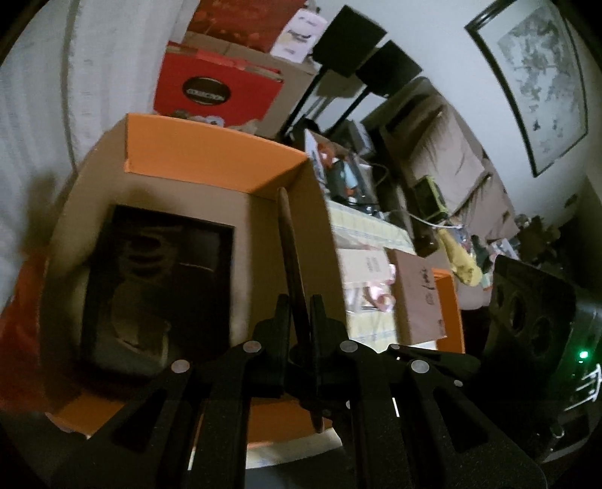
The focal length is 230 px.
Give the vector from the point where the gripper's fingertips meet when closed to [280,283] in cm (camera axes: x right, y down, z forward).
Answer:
(-2.2, 1.6, 15.2)

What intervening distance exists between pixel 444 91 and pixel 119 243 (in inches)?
52.53

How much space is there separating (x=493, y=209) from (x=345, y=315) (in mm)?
1720

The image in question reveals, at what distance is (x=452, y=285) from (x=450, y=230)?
612 mm

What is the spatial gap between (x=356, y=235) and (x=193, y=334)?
0.312 metres

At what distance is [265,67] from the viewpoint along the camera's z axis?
1.455ft

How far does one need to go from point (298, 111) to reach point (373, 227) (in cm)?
61.3

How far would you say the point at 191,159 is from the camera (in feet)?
0.811

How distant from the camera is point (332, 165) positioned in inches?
29.35

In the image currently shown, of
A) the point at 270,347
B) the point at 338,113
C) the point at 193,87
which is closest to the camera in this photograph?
the point at 270,347

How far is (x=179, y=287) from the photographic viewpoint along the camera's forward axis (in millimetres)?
203

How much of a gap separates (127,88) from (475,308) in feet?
6.561

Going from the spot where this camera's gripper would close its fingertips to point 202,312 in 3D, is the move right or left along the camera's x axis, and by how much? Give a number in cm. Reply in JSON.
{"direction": "left", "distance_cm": 9.3}

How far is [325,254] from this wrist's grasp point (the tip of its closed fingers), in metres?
0.114

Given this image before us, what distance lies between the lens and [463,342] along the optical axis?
1.700ft

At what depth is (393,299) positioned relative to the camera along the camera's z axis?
0.355 meters

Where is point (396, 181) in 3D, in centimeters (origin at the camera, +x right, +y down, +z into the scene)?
(36.9, -23.1, 80.5)

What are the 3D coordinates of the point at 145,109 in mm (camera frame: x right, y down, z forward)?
(-283, -245, 306)

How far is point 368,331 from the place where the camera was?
12.83 inches

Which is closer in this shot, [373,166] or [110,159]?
[110,159]

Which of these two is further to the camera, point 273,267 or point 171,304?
point 273,267

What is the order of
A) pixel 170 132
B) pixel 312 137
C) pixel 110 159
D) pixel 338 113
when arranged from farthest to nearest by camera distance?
pixel 338 113 → pixel 312 137 → pixel 170 132 → pixel 110 159

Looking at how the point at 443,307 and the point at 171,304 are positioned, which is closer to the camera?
the point at 171,304

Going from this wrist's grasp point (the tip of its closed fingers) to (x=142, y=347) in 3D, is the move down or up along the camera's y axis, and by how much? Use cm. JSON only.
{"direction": "down", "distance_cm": 6.0}

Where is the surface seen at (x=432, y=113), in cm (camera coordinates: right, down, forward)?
(59.1, -56.9, 78.7)

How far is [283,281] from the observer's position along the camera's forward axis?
0.940ft

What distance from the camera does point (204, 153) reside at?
0.801 feet
